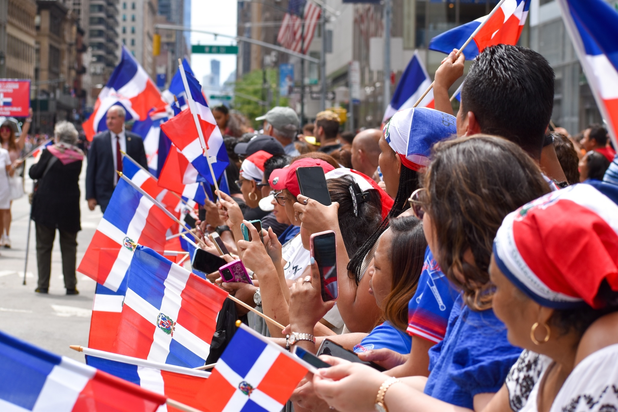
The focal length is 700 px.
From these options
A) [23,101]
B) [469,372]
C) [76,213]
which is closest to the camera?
[469,372]

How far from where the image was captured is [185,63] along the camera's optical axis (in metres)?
6.17

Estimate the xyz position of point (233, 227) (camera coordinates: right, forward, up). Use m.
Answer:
(-0.48, 4.52, -0.14)

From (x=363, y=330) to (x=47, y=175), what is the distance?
7.01m

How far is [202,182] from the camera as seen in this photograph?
6141mm

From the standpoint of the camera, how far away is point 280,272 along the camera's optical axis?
3521 mm

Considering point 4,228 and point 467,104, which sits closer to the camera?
point 467,104

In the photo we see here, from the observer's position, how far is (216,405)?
2.07 meters

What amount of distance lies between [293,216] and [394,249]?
1.47 m

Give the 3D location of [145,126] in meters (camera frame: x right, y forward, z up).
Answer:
(-2.65, 11.40, 1.30)

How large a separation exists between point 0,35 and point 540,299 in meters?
74.5

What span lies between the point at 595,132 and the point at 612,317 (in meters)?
8.32

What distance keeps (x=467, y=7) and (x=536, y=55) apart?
30.9m

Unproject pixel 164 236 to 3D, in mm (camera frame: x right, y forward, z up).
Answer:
(-1055, 5141, -221)

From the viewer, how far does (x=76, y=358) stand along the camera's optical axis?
20.3ft

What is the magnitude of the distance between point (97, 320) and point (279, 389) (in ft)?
7.88

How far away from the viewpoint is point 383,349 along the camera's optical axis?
2314mm

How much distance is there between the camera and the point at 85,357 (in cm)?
305

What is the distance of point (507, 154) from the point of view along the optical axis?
179 cm

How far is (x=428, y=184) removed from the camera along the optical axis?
1.82 metres

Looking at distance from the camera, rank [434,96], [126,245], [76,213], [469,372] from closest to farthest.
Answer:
[469,372]
[434,96]
[126,245]
[76,213]

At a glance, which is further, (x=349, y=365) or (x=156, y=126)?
(x=156, y=126)

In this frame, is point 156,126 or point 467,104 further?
point 156,126
